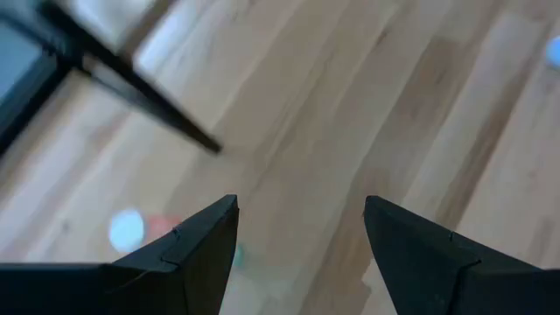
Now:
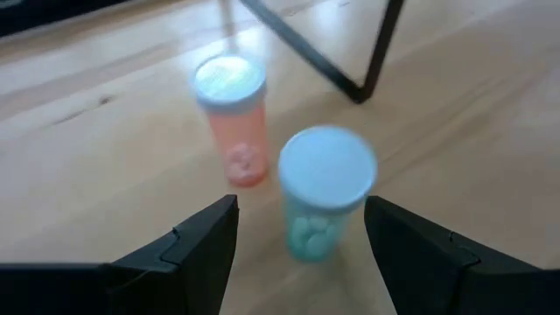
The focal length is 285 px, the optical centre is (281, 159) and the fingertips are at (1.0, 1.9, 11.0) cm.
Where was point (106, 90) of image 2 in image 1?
[61, 217]
